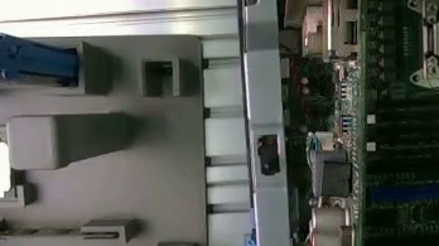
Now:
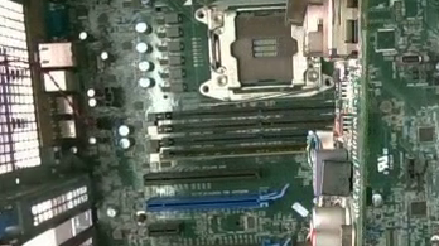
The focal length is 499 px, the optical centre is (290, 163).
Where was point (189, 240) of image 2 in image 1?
[391, 229]
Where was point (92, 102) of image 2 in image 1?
[306, 90]
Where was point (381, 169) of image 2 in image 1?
out of view
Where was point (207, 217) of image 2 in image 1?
[410, 207]
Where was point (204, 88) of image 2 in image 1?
[415, 78]
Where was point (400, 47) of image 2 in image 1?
out of view
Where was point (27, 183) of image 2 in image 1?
hidden
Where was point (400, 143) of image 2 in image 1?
out of view
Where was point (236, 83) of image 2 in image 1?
out of view
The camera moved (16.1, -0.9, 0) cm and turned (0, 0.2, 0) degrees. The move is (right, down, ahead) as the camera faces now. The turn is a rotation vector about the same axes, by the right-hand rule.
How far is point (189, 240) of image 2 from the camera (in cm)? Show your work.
Match in image 1: (391, 229)
Lens distortion: small
Without the rotation = (391, 229) rotated by (0, -0.2, 0) degrees = (389, 229)
Disparity in x = 389 − 189 = 200 px
Pixels from centre = 389 − 290 = 99 px
Depth = (focal length × move right − pixels from centre × move ahead) ÷ disparity = (499 × 16.1 − 99 × 0) ÷ 200 = (8033.9 − 0) ÷ 200 = 8033.9 ÷ 200 = 40.2 cm
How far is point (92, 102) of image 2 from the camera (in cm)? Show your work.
Match in image 1: (306, 90)
Lens distortion: small
Without the rotation = (306, 90) rotated by (0, -0.2, 0) degrees = (304, 90)
Disparity in x = 304 − 92 = 212 px
Pixels from centre = 304 − 290 = 14 px
Depth = (focal length × move right − pixels from centre × move ahead) ÷ disparity = (499 × 16.1 − 14 × 0) ÷ 212 = (8033.9 − 0) ÷ 212 = 8033.9 ÷ 212 = 37.9 cm
